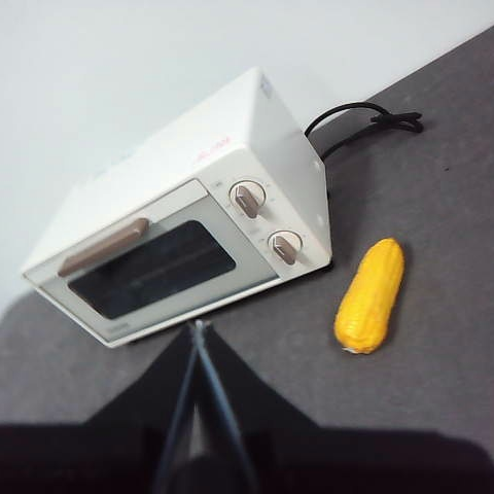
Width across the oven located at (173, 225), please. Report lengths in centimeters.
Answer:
24.9
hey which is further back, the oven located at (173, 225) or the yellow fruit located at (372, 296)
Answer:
oven
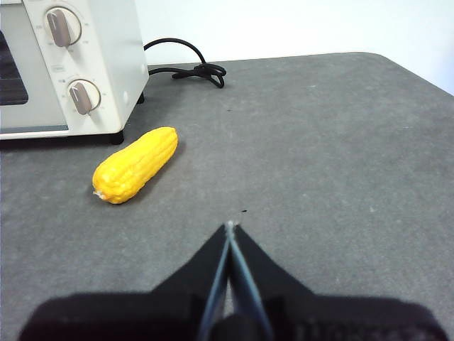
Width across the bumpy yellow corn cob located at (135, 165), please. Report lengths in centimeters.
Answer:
4.3
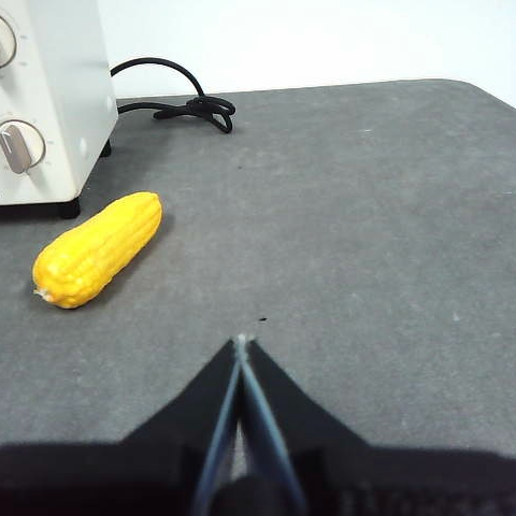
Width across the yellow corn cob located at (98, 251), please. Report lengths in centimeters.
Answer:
4.3
